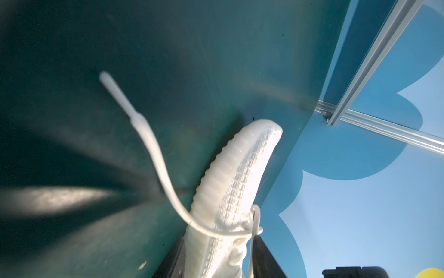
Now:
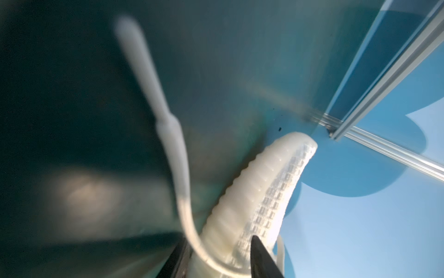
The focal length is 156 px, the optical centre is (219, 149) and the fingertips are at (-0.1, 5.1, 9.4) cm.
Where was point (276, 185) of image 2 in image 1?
[245, 163]
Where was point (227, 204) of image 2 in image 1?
[206, 182]
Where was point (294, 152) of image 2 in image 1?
[259, 135]
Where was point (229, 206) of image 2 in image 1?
[207, 183]
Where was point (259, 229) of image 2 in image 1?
[233, 199]
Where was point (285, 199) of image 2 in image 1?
[254, 174]
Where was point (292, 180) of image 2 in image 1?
[257, 158]
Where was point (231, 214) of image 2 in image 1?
[210, 189]
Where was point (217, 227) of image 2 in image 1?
[200, 201]
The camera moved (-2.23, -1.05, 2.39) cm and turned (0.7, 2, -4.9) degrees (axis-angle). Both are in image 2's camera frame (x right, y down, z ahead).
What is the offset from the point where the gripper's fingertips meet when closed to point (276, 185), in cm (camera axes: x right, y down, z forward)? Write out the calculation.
Same point in image 1: (245, 163)
Lens distortion: small
Corrected for the turn = (245, 163) rotated by (-0.7, -2, 4.9) degrees = (238, 167)
Parallax in x = 238 - 276 = -38 px
Pixels from centre = 238 - 219 = 19 px
Depth = (focal length · move right - pixels from centre · move ahead) / parallax = (156 · (-2.23) - 19 · 2.39) / (-38) = (-347.88 - 45.41) / (-38) = -393.29 / (-38) = 10.3 cm
Right of the camera ≈ 3.8 cm
Down from the camera ≈ 2.2 cm
Offset = (right, down, depth) - fingertips = (3.8, 2.2, 10.3) - (-0.1, 5.1, 9.4) = (3.9, -2.9, 0.9) cm
Would the fingertips close on that exact spot? no
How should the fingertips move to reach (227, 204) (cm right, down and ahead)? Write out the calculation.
Same point in image 1: (206, 182)
Lens distortion: small
Corrected for the turn = (206, 182) rotated by (-0.7, -2, 4.9) degrees = (198, 183)
Parallax in x = 198 - 227 = -29 px
Pixels from centre = 198 - 219 = -21 px
Depth = (focal length · move right - pixels from centre · move ahead) / parallax = (156 · (-2.23) - (-21) · 2.39) / (-29) = (-347.88 - (-50.19)) / (-29) = -297.69 / (-29) = 10.3 cm
Right of the camera ≈ 0.5 cm
Down from the camera ≈ 3.4 cm
Offset = (right, down, depth) - fingertips = (0.5, 3.4, 10.3) - (-0.1, 5.1, 9.4) = (0.6, -1.7, 0.9) cm
Would the fingertips close on that exact spot? no
